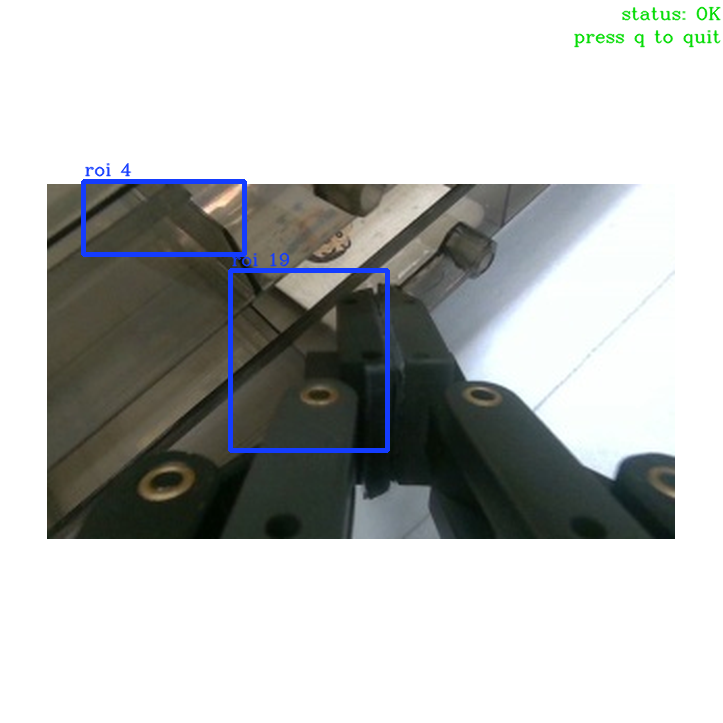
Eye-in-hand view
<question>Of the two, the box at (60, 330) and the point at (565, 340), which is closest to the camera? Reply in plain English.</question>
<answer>Between the box at (60, 330) and the point at (565, 340), the one that comes first in depth is the box at (60, 330).</answer>
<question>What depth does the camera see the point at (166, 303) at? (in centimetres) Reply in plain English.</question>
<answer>The point at (166, 303) sits 7.6 centimeters from the camera.</answer>
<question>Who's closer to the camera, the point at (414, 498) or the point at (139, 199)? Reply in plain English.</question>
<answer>Looking at the point at (414, 498) and the point at (139, 199), what sits nearer the lens is the point at (139, 199).</answer>
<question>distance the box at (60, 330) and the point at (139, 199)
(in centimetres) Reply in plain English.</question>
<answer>From the box at (60, 330) to the point at (139, 199) it is 2.3 centimeters.</answer>
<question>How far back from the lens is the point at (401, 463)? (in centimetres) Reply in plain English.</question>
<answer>The depth of the point at (401, 463) is 8.7 centimeters.</answer>
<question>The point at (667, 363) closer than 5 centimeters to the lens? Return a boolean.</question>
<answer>False</answer>
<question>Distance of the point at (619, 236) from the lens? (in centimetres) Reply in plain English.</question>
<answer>Relative to the camera, the point at (619, 236) sits at a depth of 12.9 centimeters.</answer>
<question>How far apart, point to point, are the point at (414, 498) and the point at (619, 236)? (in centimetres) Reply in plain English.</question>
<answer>The Euclidean distance from the point at (414, 498) to the point at (619, 236) measures 9.3 centimeters.</answer>
